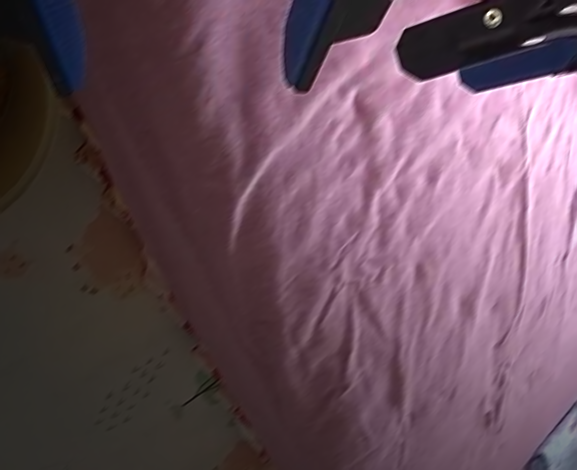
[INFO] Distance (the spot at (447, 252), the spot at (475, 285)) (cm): 10
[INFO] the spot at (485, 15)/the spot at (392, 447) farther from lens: spot at (392, 447)
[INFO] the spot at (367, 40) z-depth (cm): 40
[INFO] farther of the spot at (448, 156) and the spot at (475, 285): spot at (475, 285)
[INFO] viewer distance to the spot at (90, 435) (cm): 103
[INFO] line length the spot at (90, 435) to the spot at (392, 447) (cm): 68
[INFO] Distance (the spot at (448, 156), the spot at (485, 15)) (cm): 39
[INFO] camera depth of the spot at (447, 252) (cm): 58
